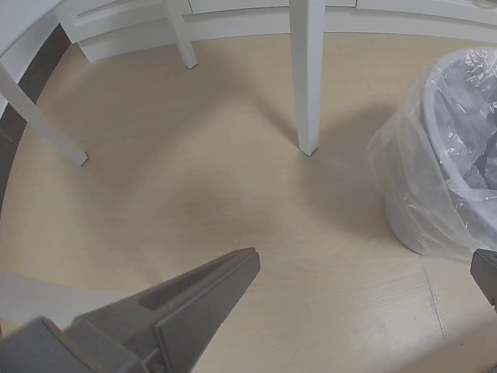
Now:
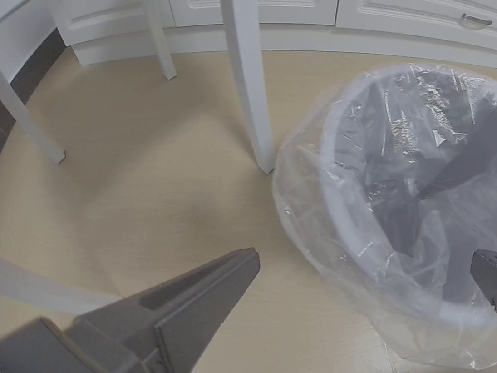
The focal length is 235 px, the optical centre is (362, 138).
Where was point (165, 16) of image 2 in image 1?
[181, 3]
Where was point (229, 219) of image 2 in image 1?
[278, 202]
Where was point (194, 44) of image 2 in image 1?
[212, 31]
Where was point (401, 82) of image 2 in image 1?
[457, 66]
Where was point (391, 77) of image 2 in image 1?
[450, 62]
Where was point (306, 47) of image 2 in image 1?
[326, 29]
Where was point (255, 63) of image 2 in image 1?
[318, 49]
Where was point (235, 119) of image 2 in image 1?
[268, 104]
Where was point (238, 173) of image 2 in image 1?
[280, 156]
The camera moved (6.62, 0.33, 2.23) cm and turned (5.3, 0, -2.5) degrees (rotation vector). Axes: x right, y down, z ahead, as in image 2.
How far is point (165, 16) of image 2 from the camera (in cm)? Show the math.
Same point in image 1: (181, 3)
Lens distortion: too large to triangulate
Depth by eye ≈ 41.9 cm
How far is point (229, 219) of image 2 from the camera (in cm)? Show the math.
Same point in image 1: (278, 202)
Lens distortion: too large to triangulate
Depth by eye ≈ 32.3 cm
